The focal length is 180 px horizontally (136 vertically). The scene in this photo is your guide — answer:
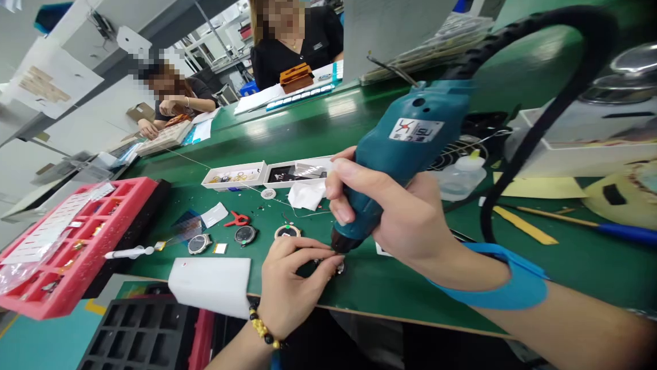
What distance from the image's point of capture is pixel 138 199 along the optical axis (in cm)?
29.7

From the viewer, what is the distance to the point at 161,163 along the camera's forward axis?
74.0 cm

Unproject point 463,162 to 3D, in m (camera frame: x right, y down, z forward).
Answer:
(0.140, -0.034, 0.270)

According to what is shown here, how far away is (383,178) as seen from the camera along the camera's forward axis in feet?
0.445

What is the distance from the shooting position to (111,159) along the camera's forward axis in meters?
0.648

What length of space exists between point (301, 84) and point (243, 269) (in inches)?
33.97

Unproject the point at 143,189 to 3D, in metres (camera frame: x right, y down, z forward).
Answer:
(-0.435, 0.018, 0.310)

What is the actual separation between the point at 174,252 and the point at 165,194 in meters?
0.245

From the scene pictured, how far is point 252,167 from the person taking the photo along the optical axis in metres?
0.424

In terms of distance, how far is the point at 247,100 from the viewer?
2.688ft

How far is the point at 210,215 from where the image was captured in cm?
35.9

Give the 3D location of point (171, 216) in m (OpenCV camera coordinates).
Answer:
(-0.415, 0.119, 0.379)

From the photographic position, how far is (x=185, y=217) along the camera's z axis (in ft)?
1.212

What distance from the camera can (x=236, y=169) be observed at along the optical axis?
425mm

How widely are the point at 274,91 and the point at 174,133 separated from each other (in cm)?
55.6
